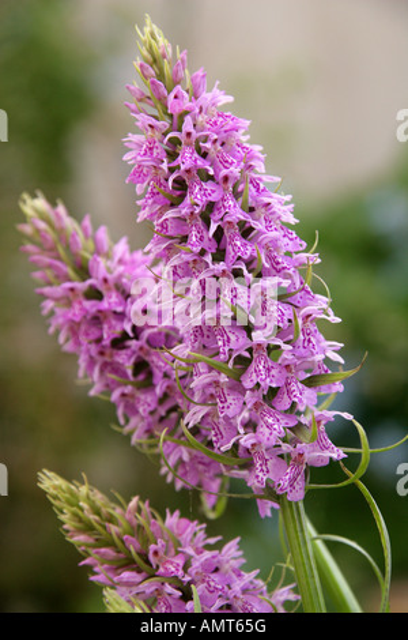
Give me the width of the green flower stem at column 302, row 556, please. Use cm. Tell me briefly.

About 0.6 centimeters, judging by the image.

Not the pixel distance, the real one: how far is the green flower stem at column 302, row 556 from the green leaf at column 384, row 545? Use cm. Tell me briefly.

About 2.2 centimeters apart.

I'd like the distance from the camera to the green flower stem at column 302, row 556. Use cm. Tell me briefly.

It's 28.2 centimeters away.

